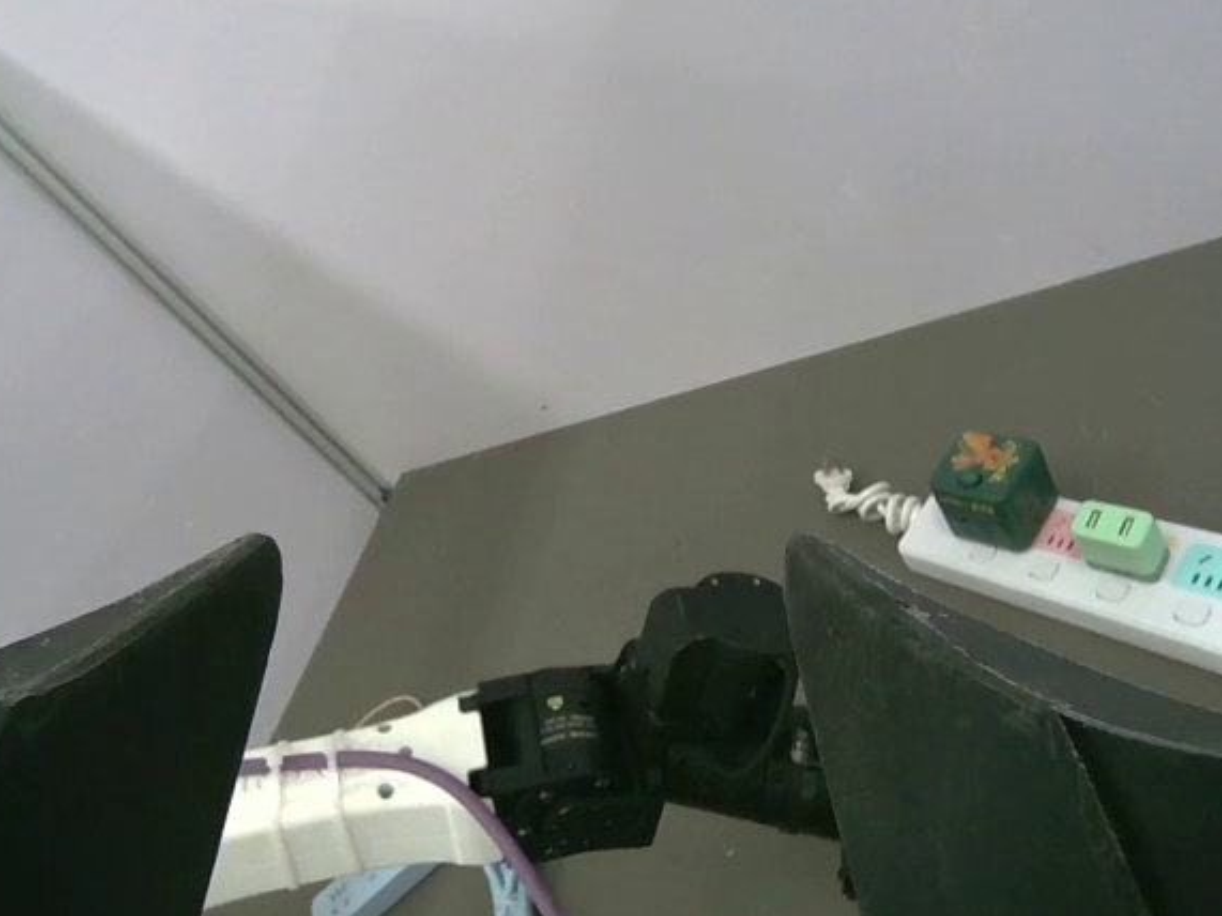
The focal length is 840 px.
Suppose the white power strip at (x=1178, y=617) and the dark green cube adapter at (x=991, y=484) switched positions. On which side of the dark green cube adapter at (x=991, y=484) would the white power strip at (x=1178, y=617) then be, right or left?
left
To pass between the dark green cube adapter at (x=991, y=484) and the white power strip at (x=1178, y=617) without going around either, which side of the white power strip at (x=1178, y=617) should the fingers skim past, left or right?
left
